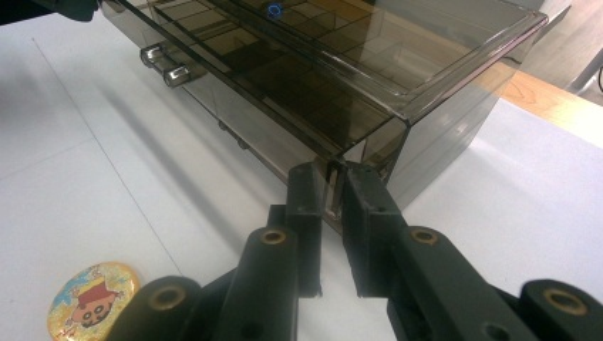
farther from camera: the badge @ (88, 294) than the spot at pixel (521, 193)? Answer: No.
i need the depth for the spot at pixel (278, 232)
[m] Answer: 0.072
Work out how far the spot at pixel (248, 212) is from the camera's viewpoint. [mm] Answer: 202
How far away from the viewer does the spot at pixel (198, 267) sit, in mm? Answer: 177
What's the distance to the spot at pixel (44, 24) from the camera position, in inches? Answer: 13.7
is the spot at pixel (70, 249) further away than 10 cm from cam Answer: Yes.
